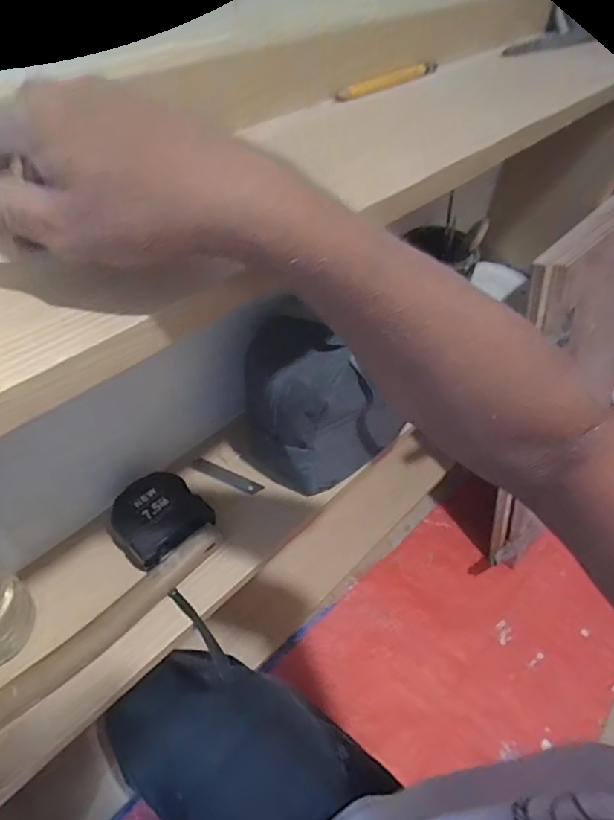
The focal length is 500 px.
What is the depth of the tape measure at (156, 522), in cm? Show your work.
Edge pixels: (119, 549), (197, 494)
True span across the view ≈ 9.9 cm
Apparent span = sqrt((197 - 119)^2 + (549 - 494)^2) = 95 px
Distance = focal length * true span / apparent span = 500 * 9.9 / 95 = 52.1 cm
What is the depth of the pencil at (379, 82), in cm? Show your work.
Edge pixels: (334, 98), (437, 65)
True span across the view ≈ 9.9 cm
Apparent span = sqrt((437 - 334)^2 + (98 - 65)^2) = 108 px
Distance = focal length * true span / apparent span = 500 * 9.9 / 108 = 45.8 cm
